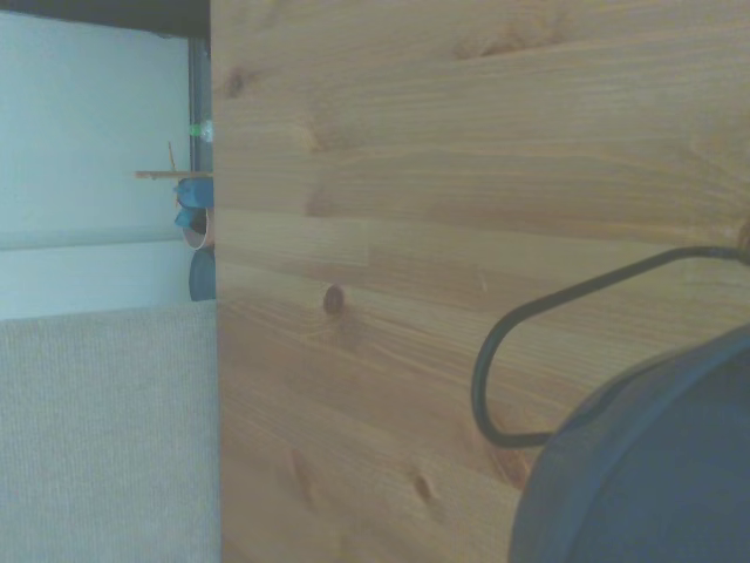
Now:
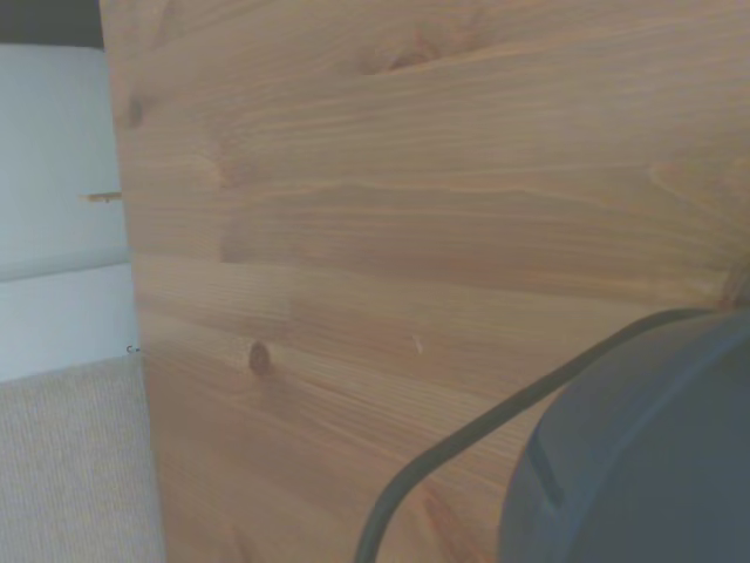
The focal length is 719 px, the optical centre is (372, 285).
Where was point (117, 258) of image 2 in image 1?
[158, 235]
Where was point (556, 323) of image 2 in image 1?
[604, 262]
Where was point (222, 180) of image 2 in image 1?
[314, 145]
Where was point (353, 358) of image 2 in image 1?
[422, 297]
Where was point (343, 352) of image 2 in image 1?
[414, 292]
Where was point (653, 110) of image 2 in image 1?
[697, 95]
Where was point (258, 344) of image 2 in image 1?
[334, 287]
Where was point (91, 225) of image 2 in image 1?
[137, 201]
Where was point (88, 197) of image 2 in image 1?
[136, 174]
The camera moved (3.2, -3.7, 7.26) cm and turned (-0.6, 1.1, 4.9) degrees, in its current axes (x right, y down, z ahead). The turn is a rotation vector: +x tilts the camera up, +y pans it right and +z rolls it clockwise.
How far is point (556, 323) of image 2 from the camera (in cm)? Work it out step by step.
Same point in image 1: (604, 262)
Lens distortion: small
Corrected for the turn = (604, 262) rotated by (0.6, -1.1, -4.9) degrees = (586, 236)
Disparity in y = 236 - 323 = -87 px
Pixels from centre = 236 - 285 = -49 px
Depth = (focal length * move down - pixels from centre * move ahead) / disparity = (719 * (-3.7) - (-49) * 7.26) / (-87) = (-2660.3 - (-355.74)) / (-87) = -2304.56 / (-87) = 26.5 cm
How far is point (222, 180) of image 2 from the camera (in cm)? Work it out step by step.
Same point in image 1: (314, 145)
Lens distortion: small
Corrected for the turn = (314, 145) rotated by (0.6, -1.1, -4.9) degrees = (288, 143)
Disparity in x = 288 - 222 = 66 px
Pixels from centre = 288 - 372 = -84 px
Depth = (focal length * move right - pixels from centre * move ahead) / disparity = (719 * 3.2 - (-84) * 7.26) / 66 = (2300.8 - (-609.84)) / 66 = 2910.64 / 66 = 44.1 cm
